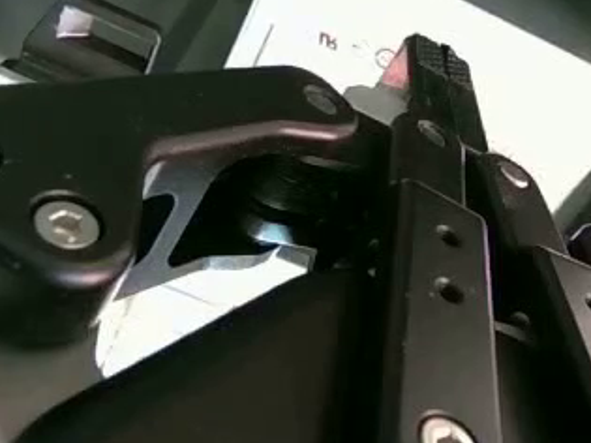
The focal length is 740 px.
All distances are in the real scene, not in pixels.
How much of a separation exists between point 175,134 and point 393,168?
3.3cm

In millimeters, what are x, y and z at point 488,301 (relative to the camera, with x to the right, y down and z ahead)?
(22, 9, 85)

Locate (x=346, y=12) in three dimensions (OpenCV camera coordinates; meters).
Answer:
(0.014, -0.058, 0.201)

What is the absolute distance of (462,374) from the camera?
2.88 inches

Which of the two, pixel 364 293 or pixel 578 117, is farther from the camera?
pixel 578 117

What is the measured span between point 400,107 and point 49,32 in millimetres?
129

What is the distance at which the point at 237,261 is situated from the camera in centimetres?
11.3

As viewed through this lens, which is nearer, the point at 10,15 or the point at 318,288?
the point at 318,288

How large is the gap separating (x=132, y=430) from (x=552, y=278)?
5.6cm

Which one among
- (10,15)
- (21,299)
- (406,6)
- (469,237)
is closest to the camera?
(21,299)

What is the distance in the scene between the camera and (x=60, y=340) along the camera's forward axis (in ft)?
0.254

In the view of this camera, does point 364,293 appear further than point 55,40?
No

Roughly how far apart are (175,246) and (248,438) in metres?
0.043

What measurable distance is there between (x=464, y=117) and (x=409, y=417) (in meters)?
0.082

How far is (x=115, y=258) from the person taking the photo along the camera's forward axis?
75 mm

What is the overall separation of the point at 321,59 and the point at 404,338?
150 mm

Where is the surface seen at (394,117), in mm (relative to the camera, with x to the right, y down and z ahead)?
(18, -19, 132)

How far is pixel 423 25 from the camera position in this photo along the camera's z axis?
0.656 ft

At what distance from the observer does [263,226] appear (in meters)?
0.112

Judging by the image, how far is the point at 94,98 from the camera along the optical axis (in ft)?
0.304

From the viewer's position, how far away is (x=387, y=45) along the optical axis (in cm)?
20.5

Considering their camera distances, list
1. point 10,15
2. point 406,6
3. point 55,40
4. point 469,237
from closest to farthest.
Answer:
point 469,237, point 406,6, point 55,40, point 10,15

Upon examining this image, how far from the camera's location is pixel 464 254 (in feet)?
0.297
